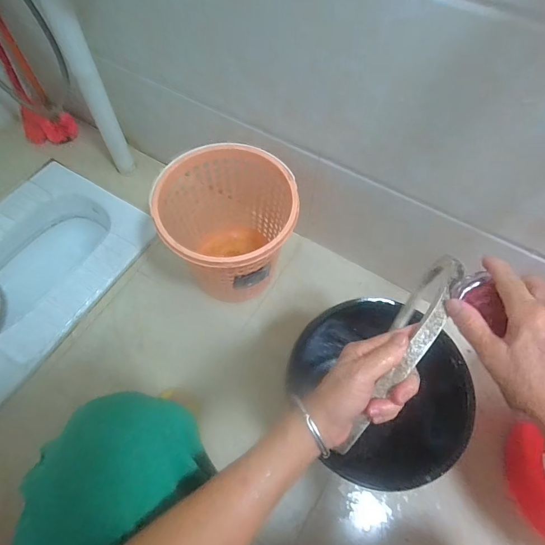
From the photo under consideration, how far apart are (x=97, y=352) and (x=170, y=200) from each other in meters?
0.39

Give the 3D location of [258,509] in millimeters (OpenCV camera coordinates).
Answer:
(-11, 182, 284)

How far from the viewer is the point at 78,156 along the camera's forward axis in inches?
41.98

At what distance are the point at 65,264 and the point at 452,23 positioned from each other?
3.630 ft

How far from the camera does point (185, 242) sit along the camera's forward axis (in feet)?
2.77

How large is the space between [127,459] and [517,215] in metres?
0.61

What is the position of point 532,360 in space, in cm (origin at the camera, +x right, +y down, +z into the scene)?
(18.9, 6.3, 26.8)

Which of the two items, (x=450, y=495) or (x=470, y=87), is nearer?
(x=470, y=87)

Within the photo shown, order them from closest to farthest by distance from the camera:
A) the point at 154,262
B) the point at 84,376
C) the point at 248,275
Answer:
the point at 248,275
the point at 84,376
the point at 154,262

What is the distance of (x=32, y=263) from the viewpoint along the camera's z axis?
1050 mm

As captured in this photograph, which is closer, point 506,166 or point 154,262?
point 506,166

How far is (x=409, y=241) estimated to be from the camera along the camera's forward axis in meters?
0.75

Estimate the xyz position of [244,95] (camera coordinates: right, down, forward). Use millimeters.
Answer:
(-53, -328, 688)

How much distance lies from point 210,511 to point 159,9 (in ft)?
2.46

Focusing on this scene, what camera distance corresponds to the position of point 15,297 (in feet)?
3.38

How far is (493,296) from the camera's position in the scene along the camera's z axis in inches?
12.90

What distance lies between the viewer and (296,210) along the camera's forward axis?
668mm

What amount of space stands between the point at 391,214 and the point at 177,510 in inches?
24.33

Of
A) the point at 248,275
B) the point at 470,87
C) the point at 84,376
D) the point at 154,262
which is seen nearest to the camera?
the point at 470,87

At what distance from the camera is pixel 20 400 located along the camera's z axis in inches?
30.95

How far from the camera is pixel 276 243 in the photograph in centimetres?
63.7

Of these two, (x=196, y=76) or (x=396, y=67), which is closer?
(x=396, y=67)

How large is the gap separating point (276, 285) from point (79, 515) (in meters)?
0.65
